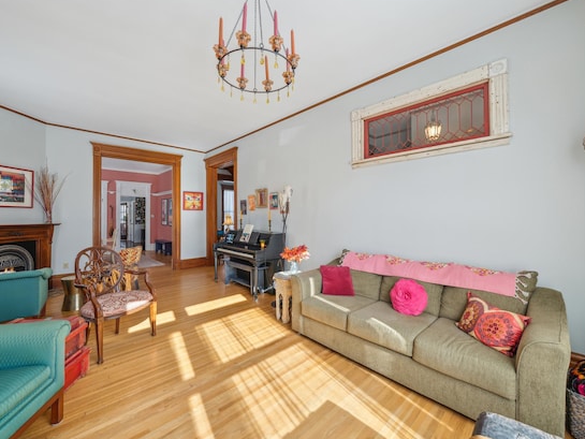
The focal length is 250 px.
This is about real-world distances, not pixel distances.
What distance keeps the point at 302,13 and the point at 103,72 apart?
241 centimetres

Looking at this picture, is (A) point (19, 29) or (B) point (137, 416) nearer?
(B) point (137, 416)

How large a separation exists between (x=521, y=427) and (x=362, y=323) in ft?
3.84

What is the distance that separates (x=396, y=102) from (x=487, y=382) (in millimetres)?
2718

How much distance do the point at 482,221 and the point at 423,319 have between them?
107 centimetres

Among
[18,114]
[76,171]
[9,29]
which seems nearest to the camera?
[9,29]

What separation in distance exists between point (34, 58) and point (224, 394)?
12.5ft

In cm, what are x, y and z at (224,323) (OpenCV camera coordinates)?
(-82, 126, 306)

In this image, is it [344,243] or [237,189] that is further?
[237,189]

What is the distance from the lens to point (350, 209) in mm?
3388

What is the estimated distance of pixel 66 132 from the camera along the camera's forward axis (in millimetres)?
4785

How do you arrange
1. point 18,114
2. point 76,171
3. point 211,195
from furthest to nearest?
point 211,195 → point 76,171 → point 18,114

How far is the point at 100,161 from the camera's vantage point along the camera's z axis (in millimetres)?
5181

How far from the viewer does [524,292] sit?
1.94 m

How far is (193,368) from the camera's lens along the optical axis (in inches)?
85.8

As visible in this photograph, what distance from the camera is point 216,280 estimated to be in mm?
5022

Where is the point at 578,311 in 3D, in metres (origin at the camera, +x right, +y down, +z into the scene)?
(2.20, 0.71, 1.96)

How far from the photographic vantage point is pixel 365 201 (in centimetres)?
323

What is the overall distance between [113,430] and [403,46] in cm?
386

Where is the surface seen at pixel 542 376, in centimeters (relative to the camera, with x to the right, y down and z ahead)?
(138, 87, 140)

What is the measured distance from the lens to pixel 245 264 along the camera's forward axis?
4430 millimetres

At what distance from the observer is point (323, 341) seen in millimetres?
2506
